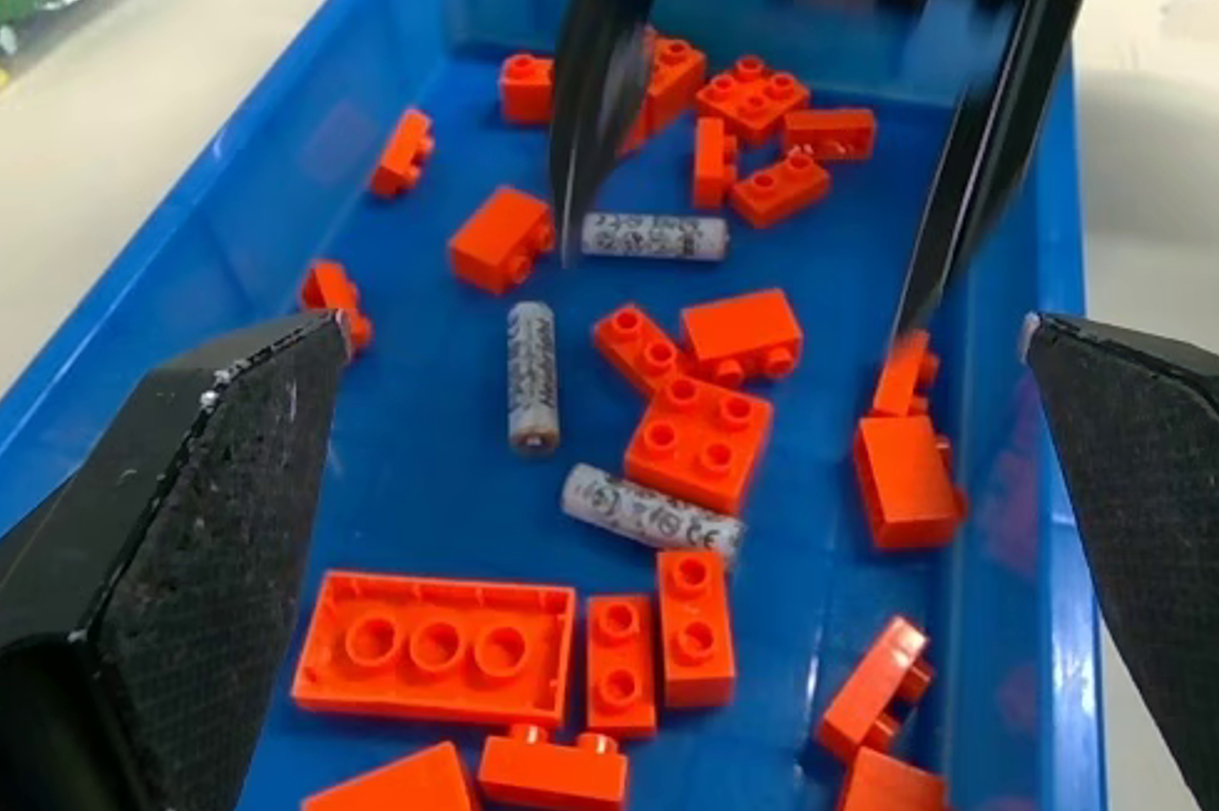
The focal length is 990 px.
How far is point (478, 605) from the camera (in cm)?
23.0
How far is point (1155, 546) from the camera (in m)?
0.079
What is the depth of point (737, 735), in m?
0.217
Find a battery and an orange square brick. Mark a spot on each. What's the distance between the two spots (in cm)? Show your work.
Battery: at (531, 324), depth ≈ 28.2 cm
Orange square brick: at (498, 245), depth ≈ 30.4 cm
Difference in the image plane ≈ 2.6 cm
Depth difference = 30.4 − 28.2 = 2.2 cm
Distance = √(difference in the image plane² + depth difference²) = √(2.6² + 2.2²) = 3.4 cm
